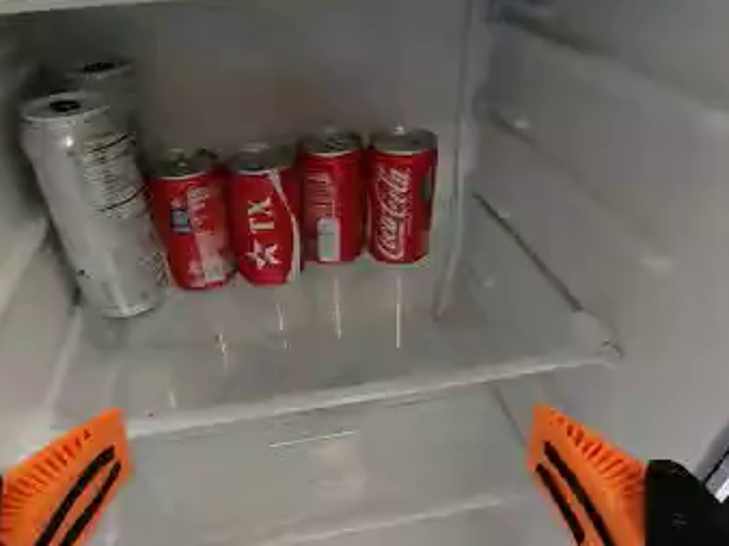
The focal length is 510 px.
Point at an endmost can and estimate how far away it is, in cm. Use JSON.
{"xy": [76, 137], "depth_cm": 32.0}
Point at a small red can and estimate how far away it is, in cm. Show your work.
Pixel: (262, 184)
Endpoints: (265, 143), (265, 283)
Apparent size = 283 − 143 = 140 px
True size ≈ 11.1 cm
Depth = focal length × true size ÷ apparent size = 510 × 11.1 ÷ 140 = 40.4 cm
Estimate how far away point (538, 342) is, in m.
0.458
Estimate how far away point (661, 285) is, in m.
0.315
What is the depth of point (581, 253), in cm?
38.8
